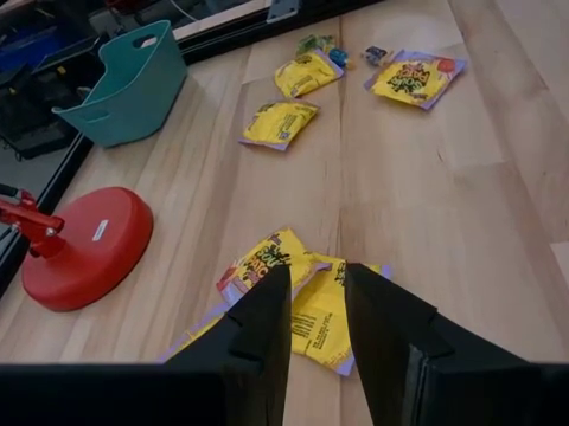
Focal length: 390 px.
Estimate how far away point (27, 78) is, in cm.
235.5
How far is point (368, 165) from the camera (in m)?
0.35
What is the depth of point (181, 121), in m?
0.53
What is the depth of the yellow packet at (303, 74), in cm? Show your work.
True span ~ 7.3 cm
Edge pixels: (278, 87), (331, 60)
Span in pixels = sqrt((331 - 278)**2 + (87 - 60)**2) = 59 px
Depth = focal length * true span / span in pixels = 390 * 7.3 / 59 = 48.3 cm
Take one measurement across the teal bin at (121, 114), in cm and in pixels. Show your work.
True span ~ 19.8 cm
Edge pixels: (90, 139), (173, 33)
Span in pixels = sqrt((173 - 90)**2 + (139 - 33)**2) = 135 px
